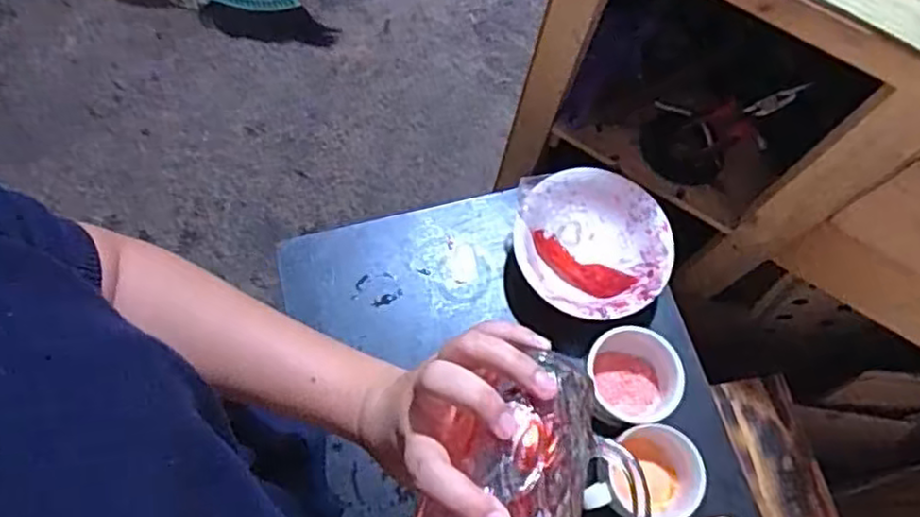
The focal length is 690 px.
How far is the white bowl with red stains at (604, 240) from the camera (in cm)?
70.6
